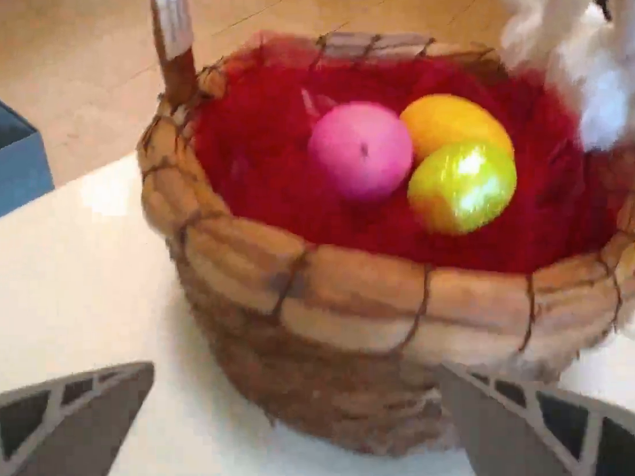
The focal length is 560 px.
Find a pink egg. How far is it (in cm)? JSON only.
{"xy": [358, 142], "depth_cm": 20.9}
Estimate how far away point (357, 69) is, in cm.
32.2
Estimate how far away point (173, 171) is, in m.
0.22
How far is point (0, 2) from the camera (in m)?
2.71
